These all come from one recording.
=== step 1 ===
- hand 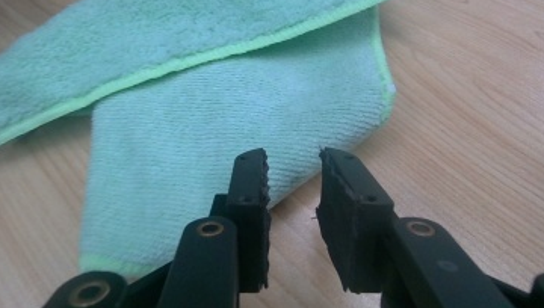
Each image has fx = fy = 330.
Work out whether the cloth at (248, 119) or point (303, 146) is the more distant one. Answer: the cloth at (248, 119)
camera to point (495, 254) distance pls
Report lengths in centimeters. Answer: roughly 12.4cm
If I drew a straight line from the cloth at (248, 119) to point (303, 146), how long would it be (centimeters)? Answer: roughly 3.5cm
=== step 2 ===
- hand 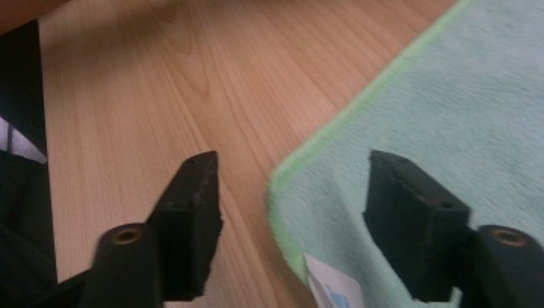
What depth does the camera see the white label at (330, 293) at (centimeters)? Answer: roughly 12.6cm
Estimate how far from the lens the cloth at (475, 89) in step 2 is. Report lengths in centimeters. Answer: roughly 15.8cm
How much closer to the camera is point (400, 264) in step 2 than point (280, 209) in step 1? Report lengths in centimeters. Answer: 5.4cm
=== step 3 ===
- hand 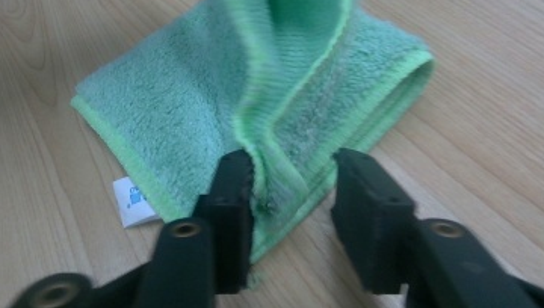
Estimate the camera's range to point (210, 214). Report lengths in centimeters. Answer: roughly 7.2cm
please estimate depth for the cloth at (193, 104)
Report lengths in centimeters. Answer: roughly 14.9cm
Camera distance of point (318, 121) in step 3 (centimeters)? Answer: roughly 10.9cm
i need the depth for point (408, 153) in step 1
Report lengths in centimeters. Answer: roughly 14.7cm
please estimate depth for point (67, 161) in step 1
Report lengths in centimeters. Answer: roughly 16.4cm
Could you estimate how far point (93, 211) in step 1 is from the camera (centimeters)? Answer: roughly 14.0cm
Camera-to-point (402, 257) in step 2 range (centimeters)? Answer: roughly 7.9cm
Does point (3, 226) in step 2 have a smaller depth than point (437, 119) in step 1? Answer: no
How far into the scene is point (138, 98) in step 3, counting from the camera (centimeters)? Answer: roughly 16.0cm
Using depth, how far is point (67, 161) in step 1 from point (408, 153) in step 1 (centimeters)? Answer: roughly 16.6cm
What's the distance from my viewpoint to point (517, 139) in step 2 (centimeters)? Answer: roughly 14.2cm
